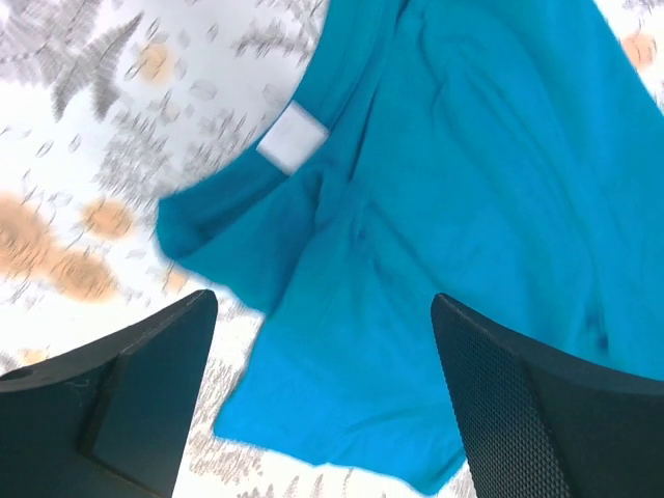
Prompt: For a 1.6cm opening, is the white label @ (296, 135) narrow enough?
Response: no

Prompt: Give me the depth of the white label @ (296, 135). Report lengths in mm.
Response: It's about 187mm away.

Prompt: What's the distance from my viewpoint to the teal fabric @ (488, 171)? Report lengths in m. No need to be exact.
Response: It's 0.20m away.

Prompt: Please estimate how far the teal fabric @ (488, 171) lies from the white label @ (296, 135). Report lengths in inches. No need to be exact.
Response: It comes to 4in.

